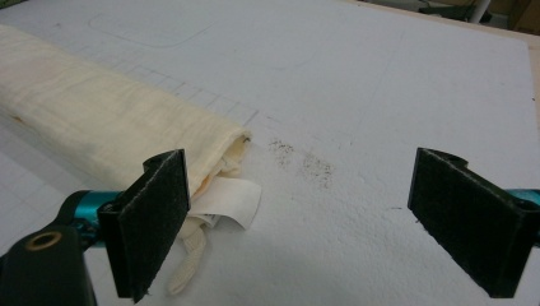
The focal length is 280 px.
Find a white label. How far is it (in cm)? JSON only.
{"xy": [227, 204], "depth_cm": 15.9}
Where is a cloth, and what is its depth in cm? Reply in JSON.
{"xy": [96, 115], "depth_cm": 18.7}
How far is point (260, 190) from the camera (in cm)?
17.1
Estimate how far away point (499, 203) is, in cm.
6.4
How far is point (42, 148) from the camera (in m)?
0.195
